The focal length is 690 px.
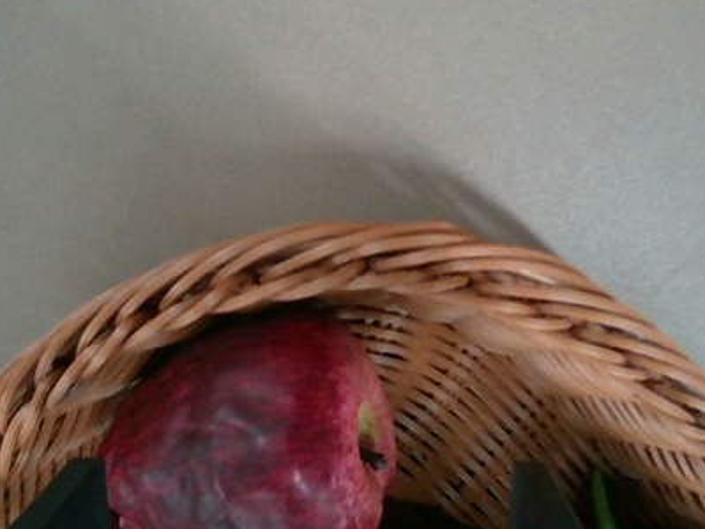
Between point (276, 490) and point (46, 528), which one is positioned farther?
point (276, 490)

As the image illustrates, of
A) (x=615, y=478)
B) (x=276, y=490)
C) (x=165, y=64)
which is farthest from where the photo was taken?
(x=615, y=478)

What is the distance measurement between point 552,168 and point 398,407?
95 mm

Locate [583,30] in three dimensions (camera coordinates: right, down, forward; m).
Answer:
(0.072, -0.073, 0.211)

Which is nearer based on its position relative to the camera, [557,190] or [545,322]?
[545,322]

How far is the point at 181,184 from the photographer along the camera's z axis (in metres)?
0.225

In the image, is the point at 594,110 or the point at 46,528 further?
the point at 594,110

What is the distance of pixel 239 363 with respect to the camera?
173 millimetres

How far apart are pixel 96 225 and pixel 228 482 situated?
107mm

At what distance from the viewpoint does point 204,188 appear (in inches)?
8.89

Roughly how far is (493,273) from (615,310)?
1.29 inches

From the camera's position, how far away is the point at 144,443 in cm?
17.8

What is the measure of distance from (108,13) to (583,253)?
17.3 cm

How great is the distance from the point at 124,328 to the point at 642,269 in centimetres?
16.9

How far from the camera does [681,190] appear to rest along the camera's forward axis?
226mm

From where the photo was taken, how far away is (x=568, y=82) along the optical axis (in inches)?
8.48

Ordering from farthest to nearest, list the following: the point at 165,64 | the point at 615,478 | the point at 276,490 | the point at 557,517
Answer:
the point at 615,478, the point at 165,64, the point at 276,490, the point at 557,517

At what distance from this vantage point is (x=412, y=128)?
0.721ft

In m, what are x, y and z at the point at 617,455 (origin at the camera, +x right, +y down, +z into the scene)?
(0.086, 0.062, 0.223)

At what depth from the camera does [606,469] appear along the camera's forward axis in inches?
9.25

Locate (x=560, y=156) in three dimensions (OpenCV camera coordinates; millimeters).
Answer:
(68, -35, 222)

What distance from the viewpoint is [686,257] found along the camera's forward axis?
9.16 inches

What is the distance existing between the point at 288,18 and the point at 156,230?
3.23 inches
